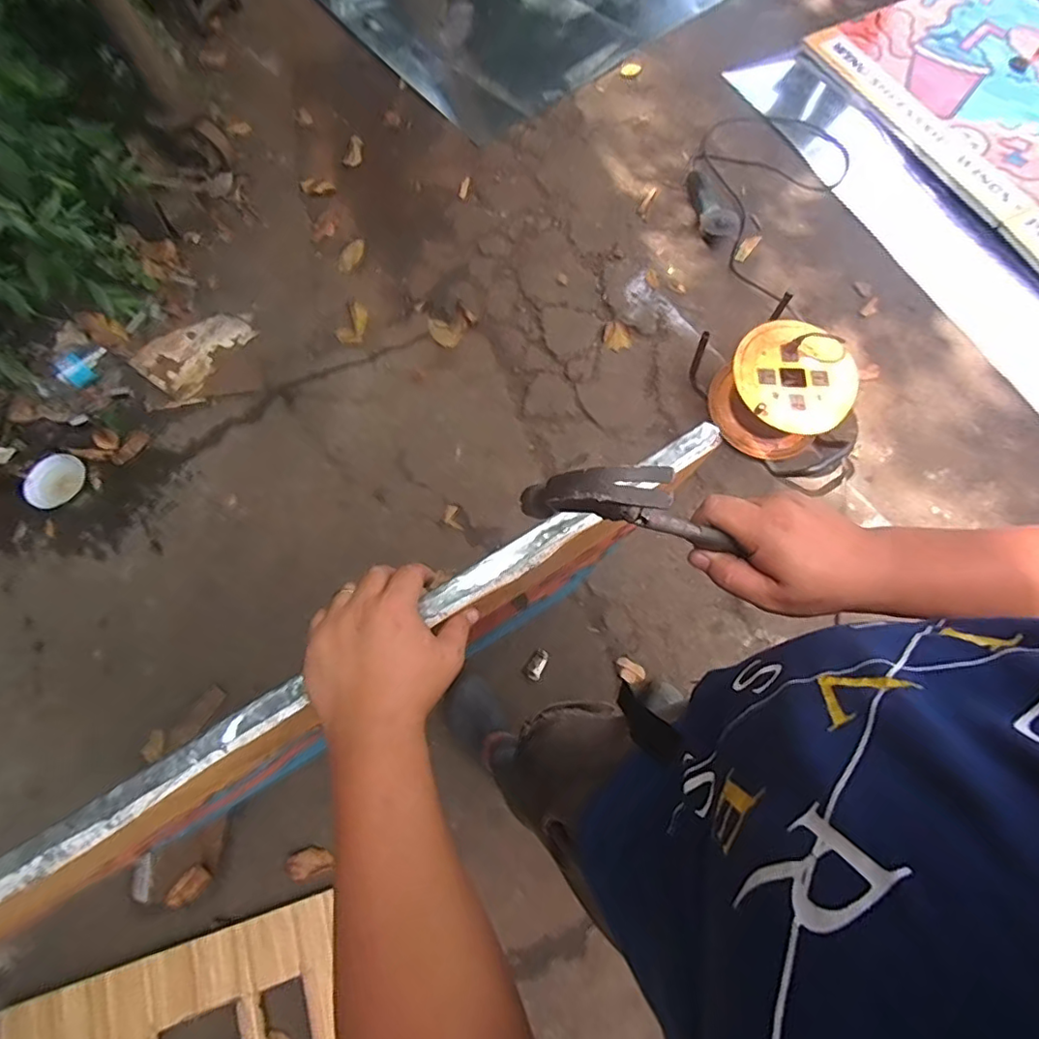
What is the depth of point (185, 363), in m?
1.571
